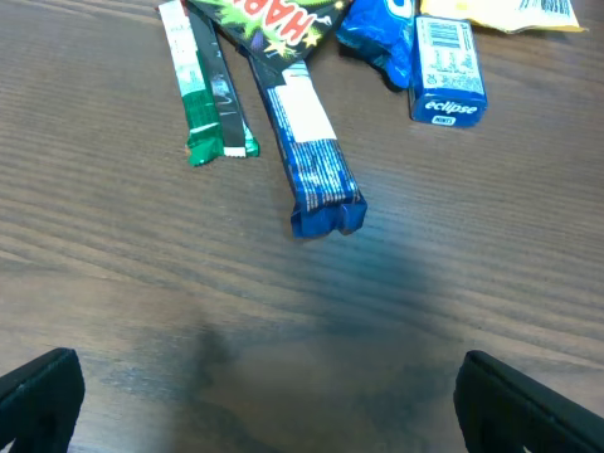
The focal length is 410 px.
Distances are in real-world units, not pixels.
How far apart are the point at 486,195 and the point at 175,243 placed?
169 mm

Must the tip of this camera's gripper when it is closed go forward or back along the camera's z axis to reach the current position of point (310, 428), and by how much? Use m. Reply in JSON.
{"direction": "forward", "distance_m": 0.069}

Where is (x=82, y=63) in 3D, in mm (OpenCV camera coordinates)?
(-139, -103, 245)

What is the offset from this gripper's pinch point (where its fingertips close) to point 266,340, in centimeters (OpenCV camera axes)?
(-0.7, 1.6, 8.4)

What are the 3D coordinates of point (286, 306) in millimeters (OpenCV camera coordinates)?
(-8, 36, 187)

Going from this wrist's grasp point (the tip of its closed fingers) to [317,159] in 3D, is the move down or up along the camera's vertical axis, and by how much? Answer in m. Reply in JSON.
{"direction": "up", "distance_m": 0.067}

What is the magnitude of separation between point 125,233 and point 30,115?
10.1cm

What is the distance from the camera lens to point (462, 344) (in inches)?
7.46

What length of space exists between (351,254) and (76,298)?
13.0 cm

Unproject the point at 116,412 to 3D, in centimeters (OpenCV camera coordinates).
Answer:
(-7.4, 7.4, 15.6)

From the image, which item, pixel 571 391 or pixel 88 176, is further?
pixel 88 176

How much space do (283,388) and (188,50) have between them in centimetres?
18.8

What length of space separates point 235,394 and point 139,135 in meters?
0.148

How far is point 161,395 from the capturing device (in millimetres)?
162

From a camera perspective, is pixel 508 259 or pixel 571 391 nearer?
pixel 571 391

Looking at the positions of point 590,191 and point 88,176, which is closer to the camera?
point 88,176

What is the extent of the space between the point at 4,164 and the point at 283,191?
150 mm

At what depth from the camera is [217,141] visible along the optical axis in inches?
8.51

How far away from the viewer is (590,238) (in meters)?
0.228

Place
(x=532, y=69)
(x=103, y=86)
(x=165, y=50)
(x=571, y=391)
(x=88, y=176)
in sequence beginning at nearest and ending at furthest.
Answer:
(x=571, y=391) → (x=88, y=176) → (x=103, y=86) → (x=165, y=50) → (x=532, y=69)

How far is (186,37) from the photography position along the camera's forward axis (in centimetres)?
23.5

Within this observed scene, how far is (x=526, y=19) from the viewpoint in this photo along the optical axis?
0.957 ft

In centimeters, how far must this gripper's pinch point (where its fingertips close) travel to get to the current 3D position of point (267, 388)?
8.2

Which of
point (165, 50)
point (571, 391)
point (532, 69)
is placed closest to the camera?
point (571, 391)

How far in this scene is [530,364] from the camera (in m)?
0.189

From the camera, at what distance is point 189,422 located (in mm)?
158

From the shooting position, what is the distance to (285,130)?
21.2cm
